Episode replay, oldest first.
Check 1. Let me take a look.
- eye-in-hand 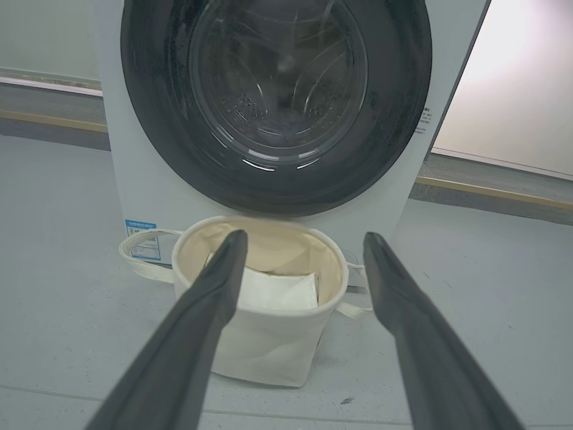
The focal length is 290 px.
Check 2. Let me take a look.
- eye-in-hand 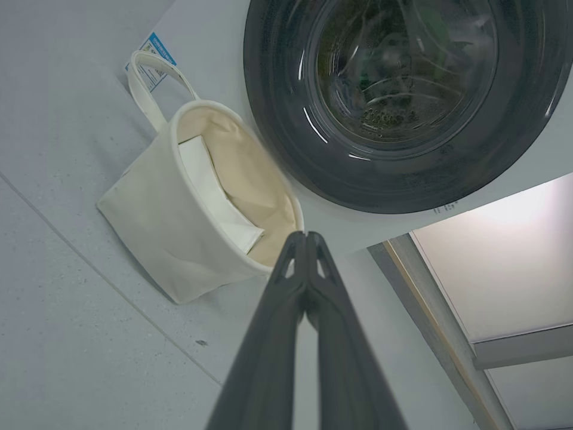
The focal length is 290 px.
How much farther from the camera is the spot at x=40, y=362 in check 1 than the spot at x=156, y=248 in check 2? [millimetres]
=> 84 mm
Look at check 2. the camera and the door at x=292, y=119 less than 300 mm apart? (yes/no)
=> no
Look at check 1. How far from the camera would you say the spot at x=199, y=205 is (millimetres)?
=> 637 mm
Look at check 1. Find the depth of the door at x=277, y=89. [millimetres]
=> 524 mm
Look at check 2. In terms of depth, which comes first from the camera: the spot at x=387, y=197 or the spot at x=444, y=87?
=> the spot at x=444, y=87
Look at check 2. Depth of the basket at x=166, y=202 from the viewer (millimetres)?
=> 416 mm
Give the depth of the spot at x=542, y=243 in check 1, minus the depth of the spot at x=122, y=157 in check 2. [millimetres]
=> 548 mm
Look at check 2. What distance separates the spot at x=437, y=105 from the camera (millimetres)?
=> 468 mm
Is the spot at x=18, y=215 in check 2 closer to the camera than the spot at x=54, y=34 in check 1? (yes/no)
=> yes
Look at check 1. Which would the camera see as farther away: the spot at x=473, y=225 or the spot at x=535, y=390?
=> the spot at x=473, y=225
